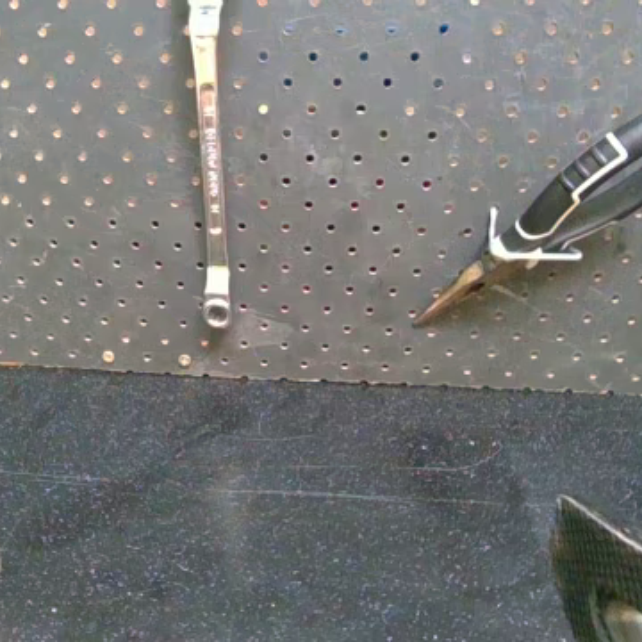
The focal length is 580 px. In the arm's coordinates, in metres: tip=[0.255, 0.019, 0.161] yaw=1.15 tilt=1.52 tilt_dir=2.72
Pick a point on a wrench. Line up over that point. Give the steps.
Wrench: pixel (209, 161)
Spot straight below the gripper: below the image
Gap right in the image ≈ -0.044 m
Gap up in the image ≈ 0.251 m
Image right, in the arm's axes = (cos(yaw), sin(yaw)) = (cos(1.15), sin(1.15)) = (0.408, 0.913)
Image up, in the arm's axes = (-sin(yaw), cos(yaw)) = (-0.913, 0.408)
Move = gap right · image right + gap up · image up = -0.044 · (0.408, 0.913) + 0.251 · (-0.913, 0.408) = (-0.247, 0.062) m
Target = tip + move = (0.255, 0.019) + (-0.247, 0.062) = (0.008, 0.081) m
Length of the move = √((-0.247)² + 0.062²) = 0.255 m
Already lined up (within 0.02 m)? 0.255 ≥ 0.02, so no
